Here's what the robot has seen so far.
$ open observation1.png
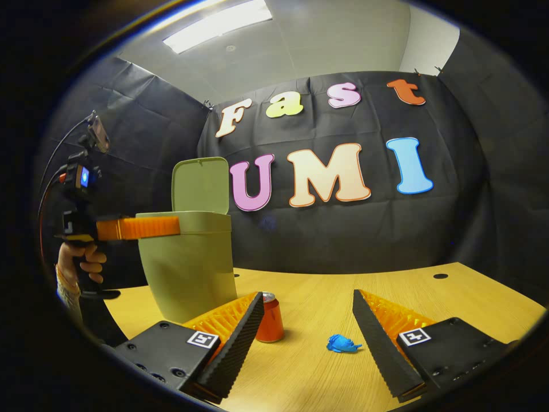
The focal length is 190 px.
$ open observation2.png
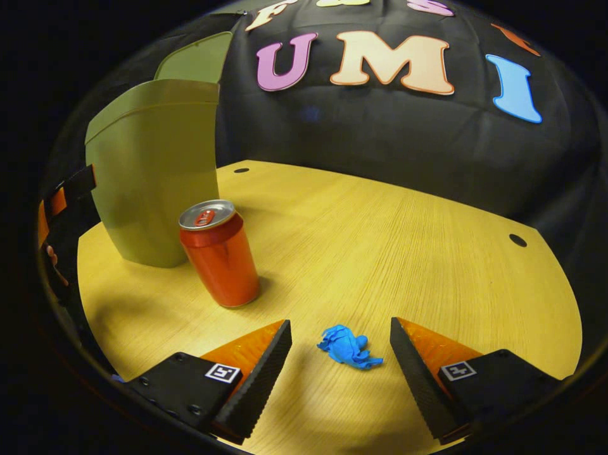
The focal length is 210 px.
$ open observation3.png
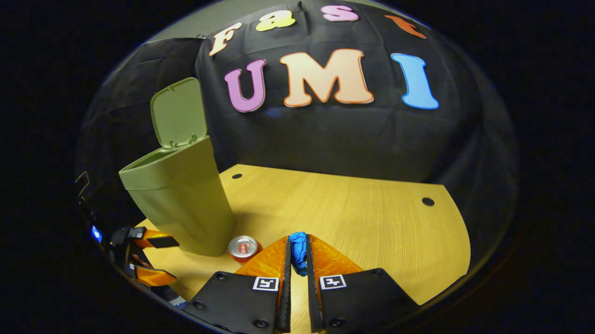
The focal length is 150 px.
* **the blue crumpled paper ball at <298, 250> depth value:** 109 mm
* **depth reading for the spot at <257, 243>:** 223 mm
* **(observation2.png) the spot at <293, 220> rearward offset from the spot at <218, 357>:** 310 mm
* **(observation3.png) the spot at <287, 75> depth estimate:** 513 mm
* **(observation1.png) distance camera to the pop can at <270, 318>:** 265 mm
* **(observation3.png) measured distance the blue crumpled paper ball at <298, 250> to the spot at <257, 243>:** 151 mm
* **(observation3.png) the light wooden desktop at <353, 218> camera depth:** 405 mm
